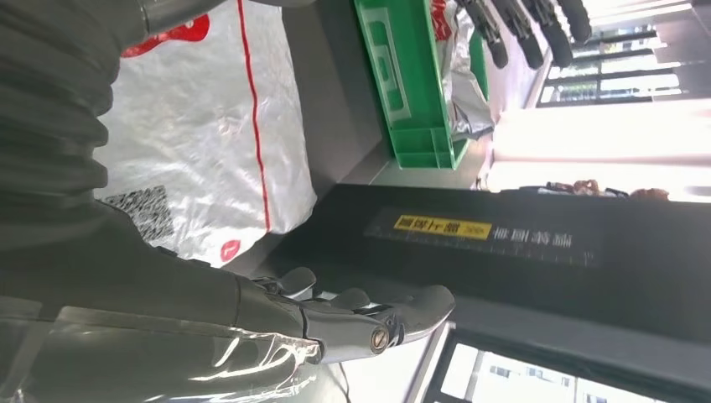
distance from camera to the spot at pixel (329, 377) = 0.56 m
